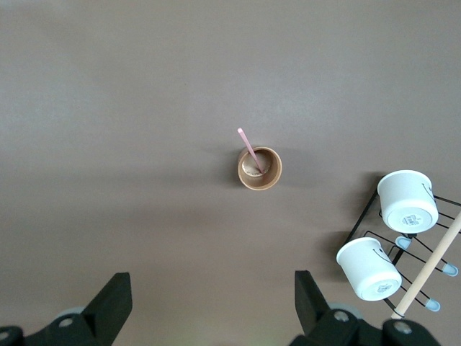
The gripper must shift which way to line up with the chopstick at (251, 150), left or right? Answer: right
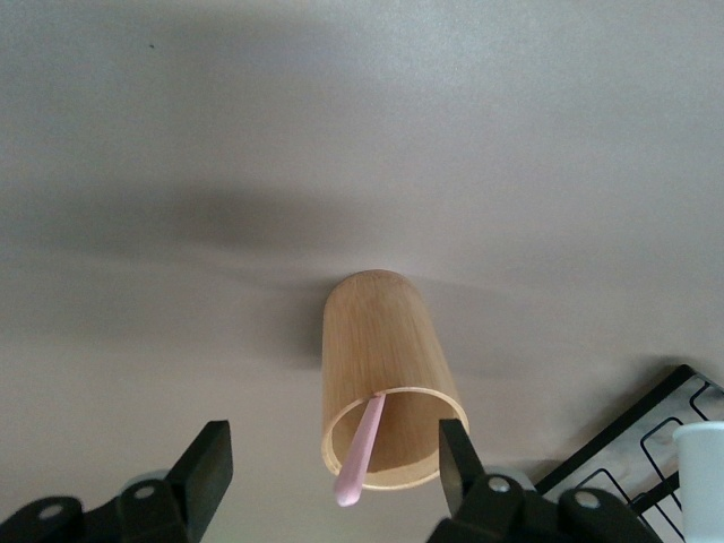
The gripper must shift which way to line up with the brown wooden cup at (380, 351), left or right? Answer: right
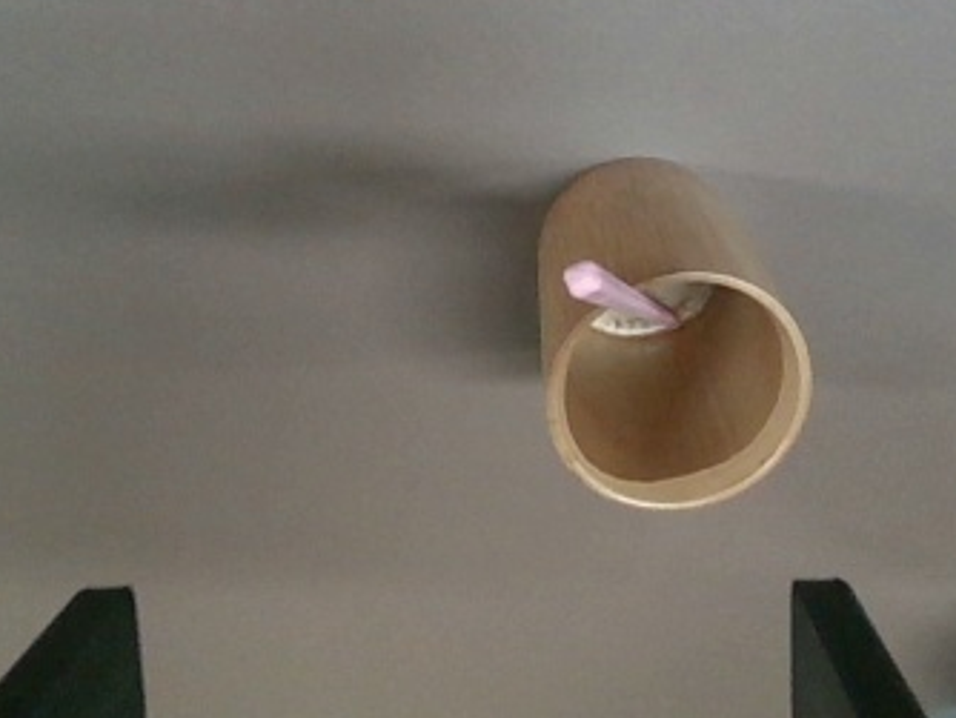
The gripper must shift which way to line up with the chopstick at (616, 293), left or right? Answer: right
